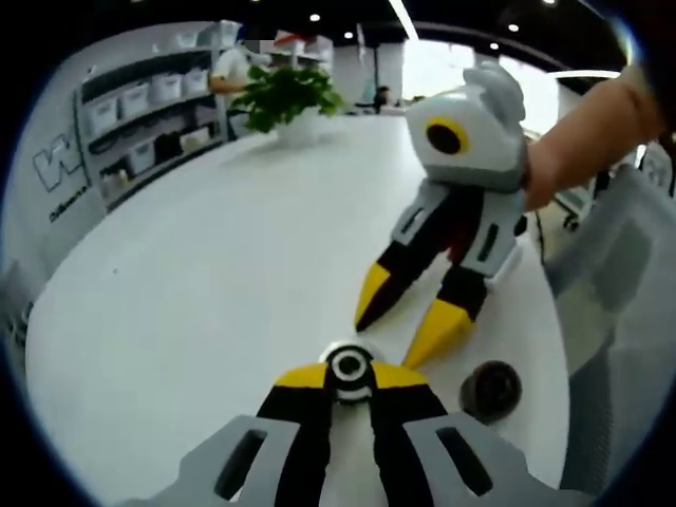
Q1. If I drew a straight line from the metal wheel @ (x=349, y=362) to the spot at pixel (x=277, y=88), how long would it be? Use cm. Round it. Just the number.
A1. 70

Q2. Let me know the depth of the metal wheel @ (x=349, y=362). Use cm. Round it. Just the number.
A2. 12

Q3. Camera-to-spot at pixel (x=277, y=88) range? Use cm. Round it. Just the number.
A3. 49

Q4. Which is further off, the spot at pixel (x=332, y=361) or the spot at pixel (x=412, y=88)?
A4. spot at pixel (x=412, y=88)

Q5. Need the farther of the spot at pixel (x=450, y=398) and the spot at pixel (x=298, y=344) from the camera.
A5. spot at pixel (x=298, y=344)

Q6. distance camera the spot at pixel (x=490, y=305)
Use cm. Round it. Just the number.
A6. 17

Q7. Compute the depth of the spot at pixel (x=411, y=385) in camera coordinates. Use cm. Round it. Just the number.
A7. 8

Q8. Calculate the distance from the spot at pixel (x=412, y=88) to the spot at pixel (x=490, y=305). Use cm. Round it. Just the number.
A8. 523

